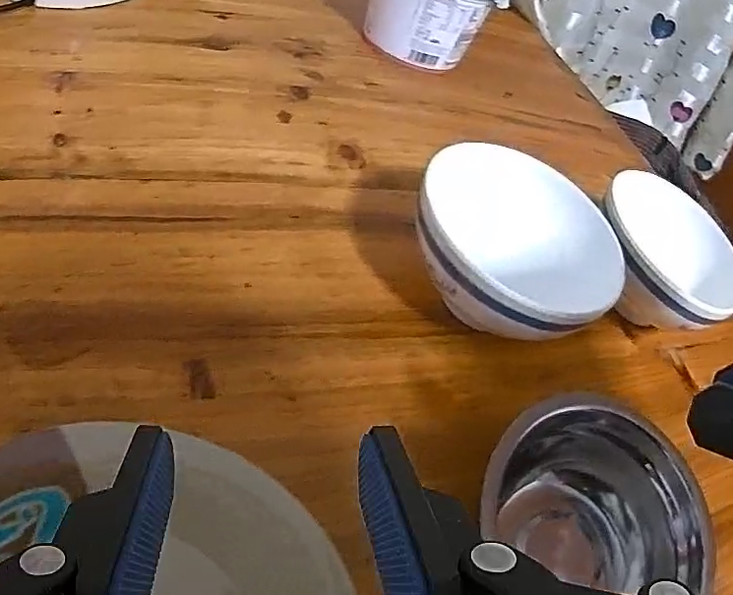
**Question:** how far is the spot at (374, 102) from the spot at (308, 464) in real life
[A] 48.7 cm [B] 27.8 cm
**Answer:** [B] 27.8 cm

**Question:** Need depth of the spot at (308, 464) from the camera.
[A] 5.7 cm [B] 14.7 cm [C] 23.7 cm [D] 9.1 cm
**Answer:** [C] 23.7 cm

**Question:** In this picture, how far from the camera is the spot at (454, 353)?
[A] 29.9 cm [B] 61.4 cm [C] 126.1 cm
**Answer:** [A] 29.9 cm

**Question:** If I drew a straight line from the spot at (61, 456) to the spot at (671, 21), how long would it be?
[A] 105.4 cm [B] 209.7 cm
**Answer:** [A] 105.4 cm

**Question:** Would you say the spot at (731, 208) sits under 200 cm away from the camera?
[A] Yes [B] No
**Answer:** [A] Yes

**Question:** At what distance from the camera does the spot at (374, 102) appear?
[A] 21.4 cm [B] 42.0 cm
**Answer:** [B] 42.0 cm

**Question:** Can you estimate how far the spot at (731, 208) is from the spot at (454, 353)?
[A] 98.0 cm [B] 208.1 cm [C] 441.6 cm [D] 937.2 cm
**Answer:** [A] 98.0 cm

